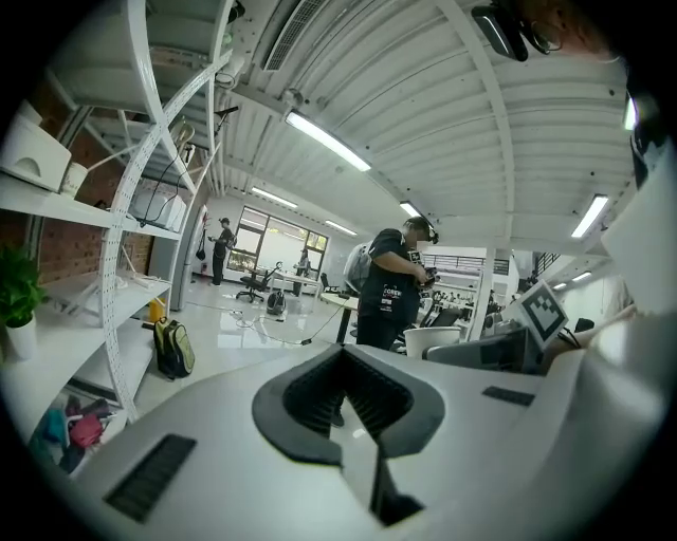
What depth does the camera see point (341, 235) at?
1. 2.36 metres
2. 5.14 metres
2. 5.14 metres
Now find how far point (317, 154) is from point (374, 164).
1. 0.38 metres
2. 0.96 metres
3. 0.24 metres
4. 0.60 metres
2. 0.96 metres
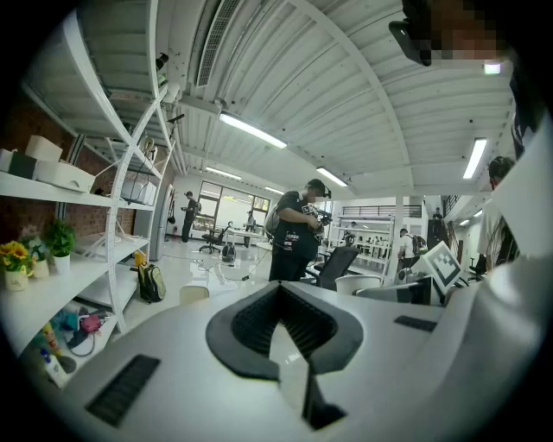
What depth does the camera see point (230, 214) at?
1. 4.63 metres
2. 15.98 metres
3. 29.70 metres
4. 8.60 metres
1. 4.63 metres
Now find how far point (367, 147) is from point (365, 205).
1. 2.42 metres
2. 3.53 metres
1. 2.42 metres
